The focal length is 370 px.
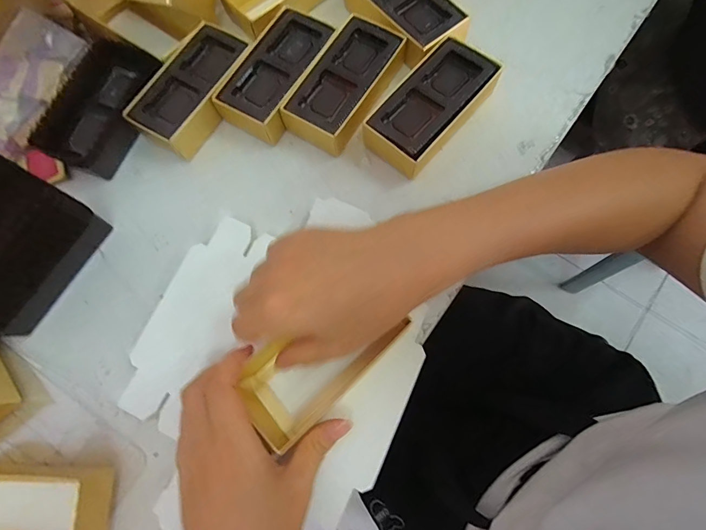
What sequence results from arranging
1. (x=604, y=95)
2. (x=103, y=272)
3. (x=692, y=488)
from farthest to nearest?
(x=604, y=95) > (x=103, y=272) > (x=692, y=488)

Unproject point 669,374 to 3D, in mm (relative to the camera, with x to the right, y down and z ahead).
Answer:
(707, 245, 814)

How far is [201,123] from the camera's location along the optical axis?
31.0cm

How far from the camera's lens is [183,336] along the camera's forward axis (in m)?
0.271

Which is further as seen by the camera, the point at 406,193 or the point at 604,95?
the point at 604,95

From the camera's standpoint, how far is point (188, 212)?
311 mm

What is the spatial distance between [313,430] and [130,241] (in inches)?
8.70

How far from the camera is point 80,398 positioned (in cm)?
27.4

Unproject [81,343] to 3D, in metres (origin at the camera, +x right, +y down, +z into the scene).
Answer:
(-0.212, 0.061, 0.285)

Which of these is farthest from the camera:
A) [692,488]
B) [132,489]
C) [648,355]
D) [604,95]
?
[648,355]

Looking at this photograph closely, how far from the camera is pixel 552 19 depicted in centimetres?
34.3

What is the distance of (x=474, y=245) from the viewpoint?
20.5 centimetres

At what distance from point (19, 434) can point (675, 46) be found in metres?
0.826

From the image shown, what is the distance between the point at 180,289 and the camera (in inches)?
10.92

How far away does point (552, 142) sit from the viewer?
312mm

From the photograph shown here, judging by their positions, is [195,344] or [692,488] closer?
[692,488]

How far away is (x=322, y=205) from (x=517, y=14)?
269 mm

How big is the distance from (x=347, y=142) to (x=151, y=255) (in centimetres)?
19.3

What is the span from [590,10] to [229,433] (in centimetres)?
46.6

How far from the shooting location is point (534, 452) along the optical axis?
0.340m

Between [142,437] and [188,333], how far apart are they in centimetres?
8.0

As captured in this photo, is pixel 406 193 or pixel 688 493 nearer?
pixel 688 493

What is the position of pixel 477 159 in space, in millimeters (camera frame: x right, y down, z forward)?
(107, -90, 312)
